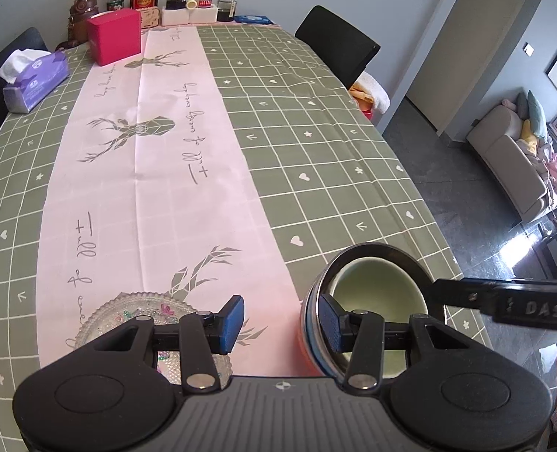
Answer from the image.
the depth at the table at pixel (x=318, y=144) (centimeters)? 43.5 cm
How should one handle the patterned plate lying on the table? It should be held securely by its rim and set down gently, as it may chip or break.
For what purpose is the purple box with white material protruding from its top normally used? It is normally used to store and dispense paper tissues.
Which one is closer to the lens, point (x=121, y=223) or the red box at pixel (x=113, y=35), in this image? point (x=121, y=223)
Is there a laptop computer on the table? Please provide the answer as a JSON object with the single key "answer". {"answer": "no"}
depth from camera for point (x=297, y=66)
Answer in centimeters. 59.7 cm
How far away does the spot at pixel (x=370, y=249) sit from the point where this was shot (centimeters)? 20.9 cm
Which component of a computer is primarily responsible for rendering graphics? The graphics processing unit (GPU).
